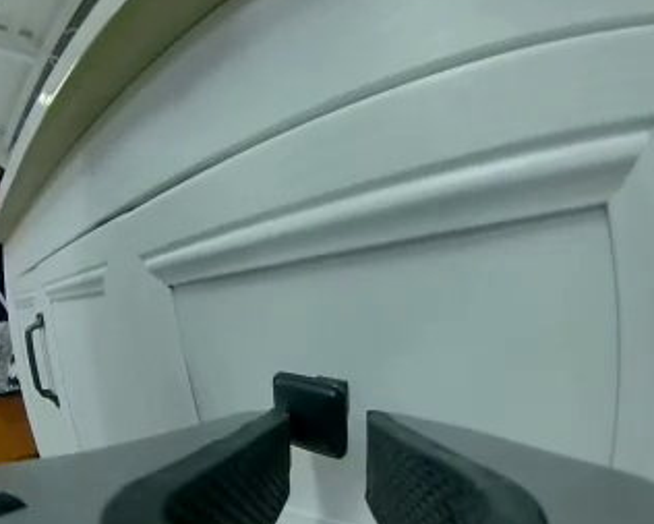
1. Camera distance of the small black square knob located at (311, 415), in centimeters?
11
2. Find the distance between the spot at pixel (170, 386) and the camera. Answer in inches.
7
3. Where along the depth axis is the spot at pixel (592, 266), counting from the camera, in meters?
0.07
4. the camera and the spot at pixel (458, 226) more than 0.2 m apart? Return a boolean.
false
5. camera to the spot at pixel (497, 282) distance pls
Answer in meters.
0.09
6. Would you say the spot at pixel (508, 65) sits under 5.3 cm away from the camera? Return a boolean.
false
